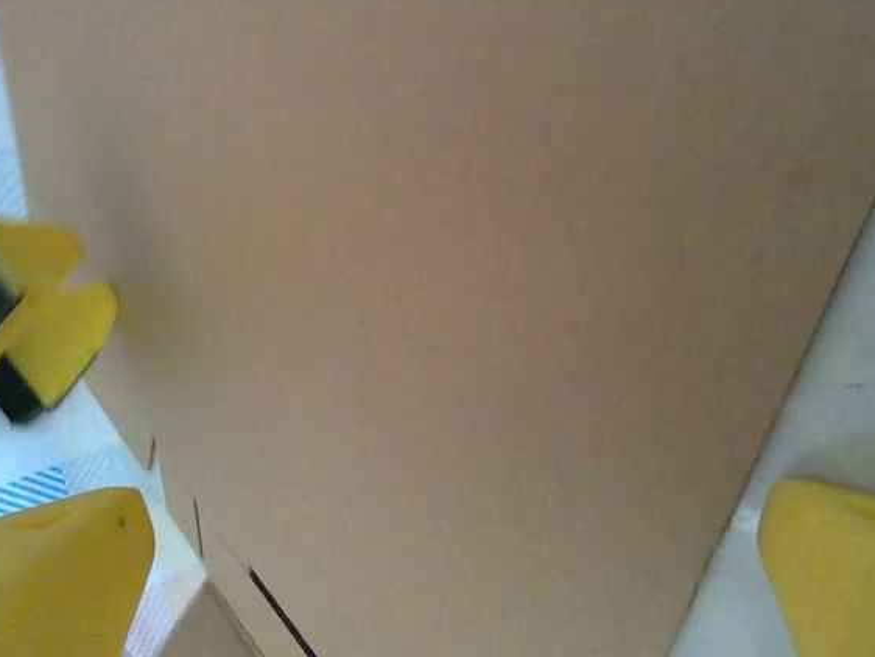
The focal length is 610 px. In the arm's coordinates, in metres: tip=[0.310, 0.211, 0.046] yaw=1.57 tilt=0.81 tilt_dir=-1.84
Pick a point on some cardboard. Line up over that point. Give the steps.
Cardboard: pixel (470, 212)
Spot straight below the gripper: (583, 435)
Error right in the image ≈ -0.028 m
Error up in the image ≈ 0.040 m
Image right, in the arm's axes = (cos(yaw), sin(yaw)) = (cos(1.57), sin(1.57)) = (0.001, 1.000)
Image up, in the arm's axes = (-sin(yaw), cos(yaw)) = (-1.000, 0.001)
Move = error right · image right + error up · image up = -0.028 · (0.001, 1.000) + 0.040 · (-1.000, 0.001) = (-0.040, -0.028) m
Target = tip + move = (0.310, 0.211) + (-0.040, -0.028) = (0.270, 0.183) m
Length of the move = √((-0.040)² + (-0.028)²) = 0.049 m
Already lined up (within 0.02 m)? 0.049 ≥ 0.02, so no
